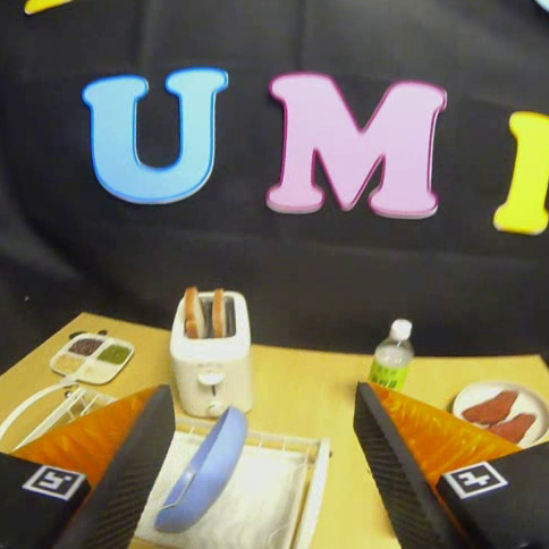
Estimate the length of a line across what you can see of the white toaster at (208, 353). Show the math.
Physical size ≈ 11.4 cm
Edge pixels: (170, 355), (250, 352)
Size in pixels = √((250 - 170)² + (355 - 352)²) = 80 px
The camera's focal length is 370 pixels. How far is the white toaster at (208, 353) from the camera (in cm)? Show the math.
Distance from the camera = focal length · physical size / size in pixels = 370 · 11.4 / 80 = 52.7 cm
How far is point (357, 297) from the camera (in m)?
0.784
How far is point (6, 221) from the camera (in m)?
0.771
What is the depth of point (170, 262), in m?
0.791
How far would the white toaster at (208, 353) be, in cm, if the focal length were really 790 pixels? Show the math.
Distance from the camera = focal length · physical size / size in pixels = 790 · 11.4 / 80 = 112.6 cm
